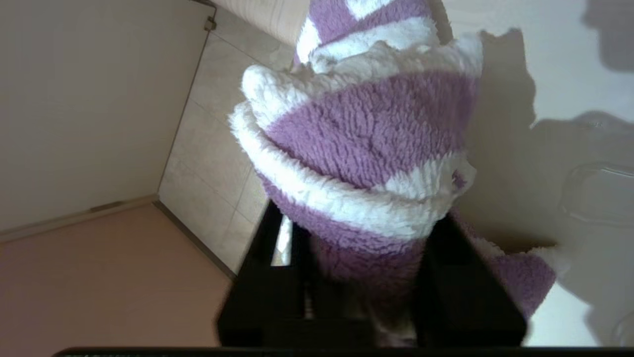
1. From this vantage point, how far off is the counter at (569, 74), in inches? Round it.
6
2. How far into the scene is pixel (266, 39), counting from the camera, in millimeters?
1144
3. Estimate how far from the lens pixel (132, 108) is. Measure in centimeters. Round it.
123
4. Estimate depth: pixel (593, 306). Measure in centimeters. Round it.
17
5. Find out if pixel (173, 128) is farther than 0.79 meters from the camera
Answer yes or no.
yes
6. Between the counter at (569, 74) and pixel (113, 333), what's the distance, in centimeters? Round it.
140
